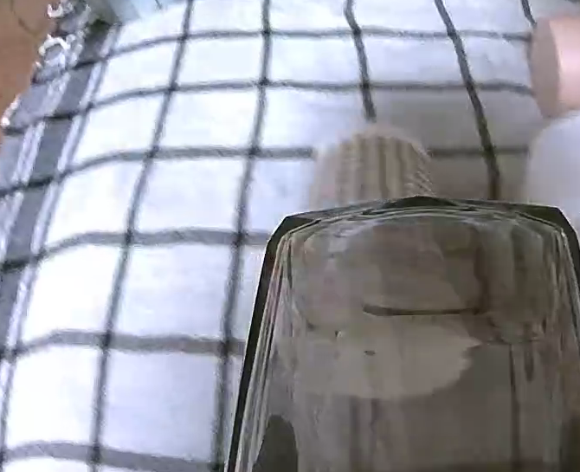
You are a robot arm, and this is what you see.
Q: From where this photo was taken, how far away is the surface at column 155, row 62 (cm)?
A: 33.9
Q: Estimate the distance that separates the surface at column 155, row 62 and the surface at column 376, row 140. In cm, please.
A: 20.1
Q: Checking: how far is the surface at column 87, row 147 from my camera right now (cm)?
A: 30.8
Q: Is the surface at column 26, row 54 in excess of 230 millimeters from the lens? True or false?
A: true
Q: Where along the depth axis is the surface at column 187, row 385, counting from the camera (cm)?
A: 22.1
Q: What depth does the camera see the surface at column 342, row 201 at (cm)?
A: 18.5
